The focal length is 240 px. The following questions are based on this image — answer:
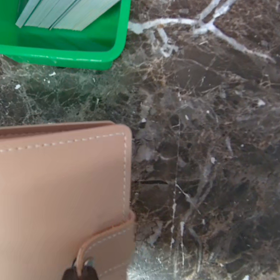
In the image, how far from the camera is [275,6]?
0.187 metres

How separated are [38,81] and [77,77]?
0.101ft

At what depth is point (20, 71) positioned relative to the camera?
0.172 m

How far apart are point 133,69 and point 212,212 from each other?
10.4 cm

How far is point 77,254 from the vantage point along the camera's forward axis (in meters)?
0.091

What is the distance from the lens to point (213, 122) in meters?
0.178

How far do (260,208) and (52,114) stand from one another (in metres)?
0.148

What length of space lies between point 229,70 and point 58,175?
143 millimetres

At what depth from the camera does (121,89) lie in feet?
0.575

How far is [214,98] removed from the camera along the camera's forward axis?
0.179 m

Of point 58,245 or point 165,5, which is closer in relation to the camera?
point 58,245

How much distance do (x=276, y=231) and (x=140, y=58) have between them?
133mm

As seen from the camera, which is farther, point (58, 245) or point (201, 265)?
point (201, 265)

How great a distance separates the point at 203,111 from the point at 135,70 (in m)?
0.052

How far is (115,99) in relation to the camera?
0.174 metres

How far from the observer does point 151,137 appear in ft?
0.570

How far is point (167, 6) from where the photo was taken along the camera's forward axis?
0.600 feet

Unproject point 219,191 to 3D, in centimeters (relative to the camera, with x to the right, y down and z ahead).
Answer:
(4.8, 3.1, 17.4)

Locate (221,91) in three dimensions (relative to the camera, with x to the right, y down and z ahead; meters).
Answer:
(0.051, -0.030, 0.180)

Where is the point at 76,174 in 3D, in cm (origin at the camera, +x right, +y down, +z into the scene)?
(-2.3, 1.2, 8.5)
